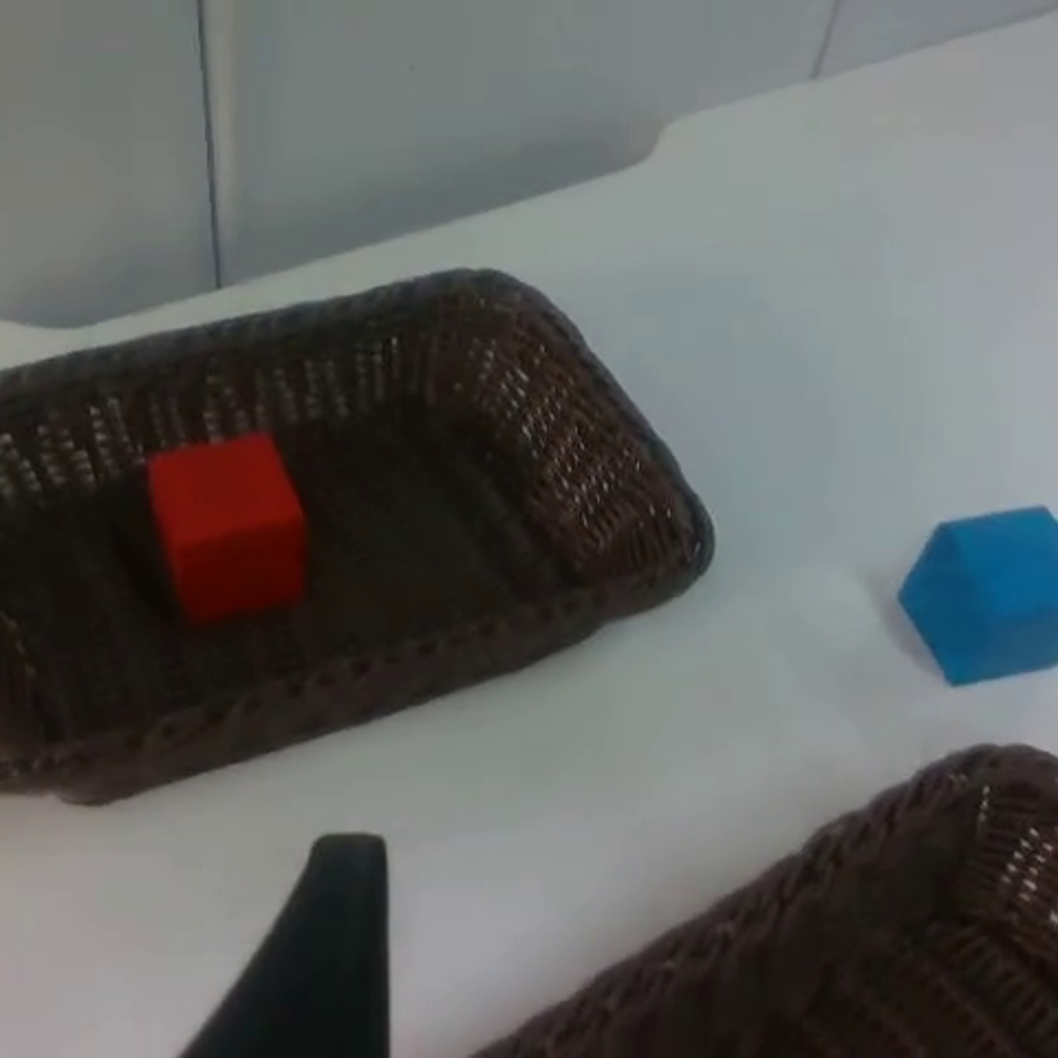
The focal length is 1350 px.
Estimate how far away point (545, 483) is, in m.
0.576
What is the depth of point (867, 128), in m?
0.813
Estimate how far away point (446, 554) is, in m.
0.561
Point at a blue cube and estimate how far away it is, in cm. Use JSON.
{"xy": [992, 594], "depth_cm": 52.3}
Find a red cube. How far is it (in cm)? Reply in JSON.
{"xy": [230, 516], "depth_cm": 49.7}
